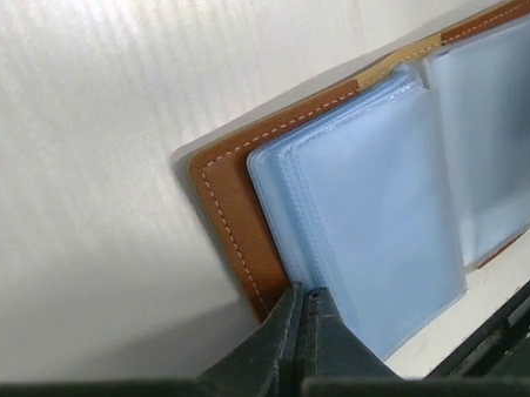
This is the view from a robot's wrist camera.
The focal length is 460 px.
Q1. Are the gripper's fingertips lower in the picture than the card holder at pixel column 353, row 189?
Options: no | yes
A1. yes

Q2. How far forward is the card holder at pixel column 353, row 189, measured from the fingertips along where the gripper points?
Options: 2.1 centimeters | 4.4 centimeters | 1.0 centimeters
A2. 2.1 centimeters

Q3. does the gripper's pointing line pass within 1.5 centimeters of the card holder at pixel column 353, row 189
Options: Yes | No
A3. No

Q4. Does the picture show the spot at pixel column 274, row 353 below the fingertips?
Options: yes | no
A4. yes

